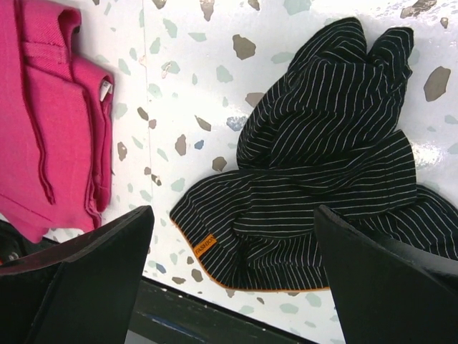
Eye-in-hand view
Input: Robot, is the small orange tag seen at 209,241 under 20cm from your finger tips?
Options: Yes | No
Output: Yes
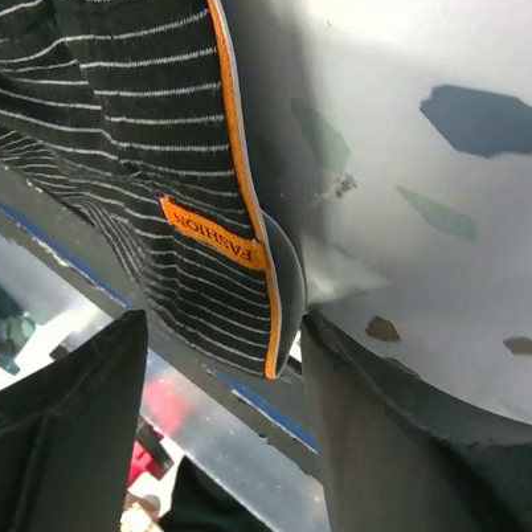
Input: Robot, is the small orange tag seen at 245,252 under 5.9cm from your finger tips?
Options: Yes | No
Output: Yes
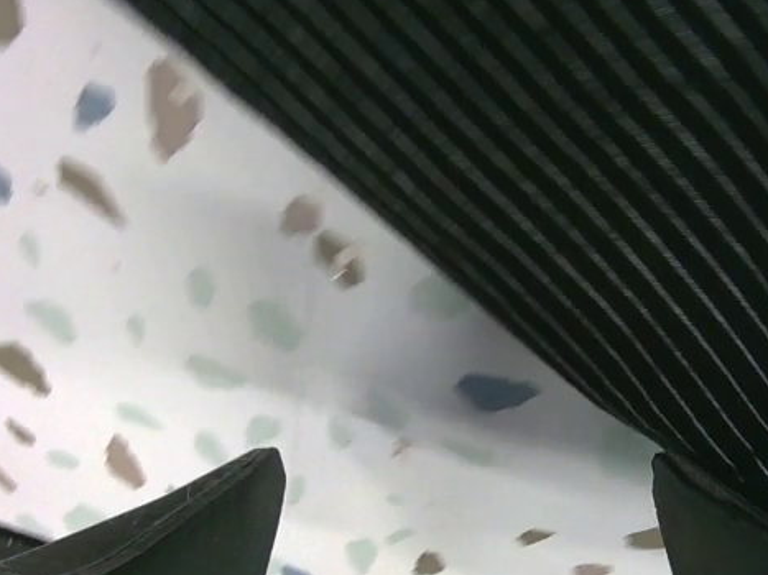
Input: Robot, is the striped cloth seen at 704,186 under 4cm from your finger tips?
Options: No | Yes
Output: No
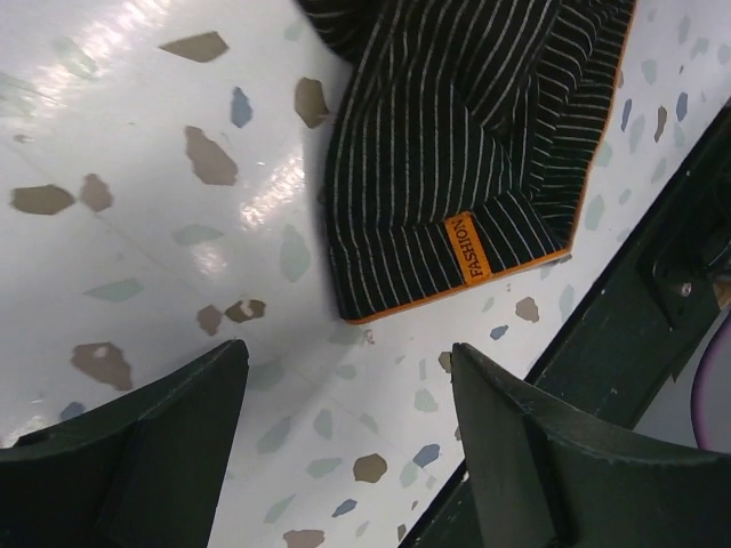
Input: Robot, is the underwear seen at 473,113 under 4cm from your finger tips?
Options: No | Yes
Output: No
